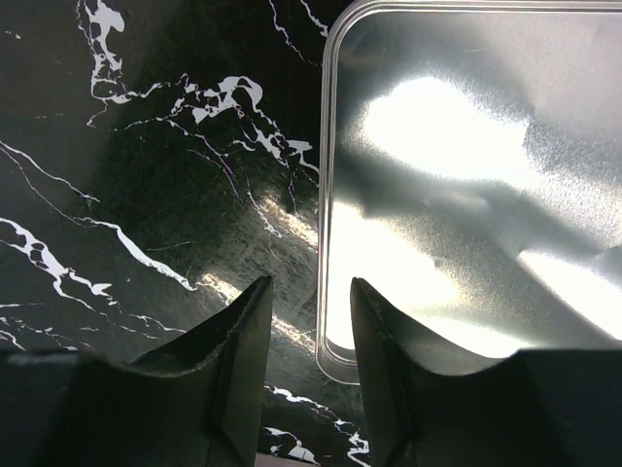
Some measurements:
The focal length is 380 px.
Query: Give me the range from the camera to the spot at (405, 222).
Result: It's 17.5cm away.
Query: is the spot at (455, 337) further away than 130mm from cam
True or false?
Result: true
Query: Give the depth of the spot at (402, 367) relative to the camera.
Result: 6.7cm, roughly.
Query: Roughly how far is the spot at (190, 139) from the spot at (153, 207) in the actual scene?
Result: Approximately 4.0cm.
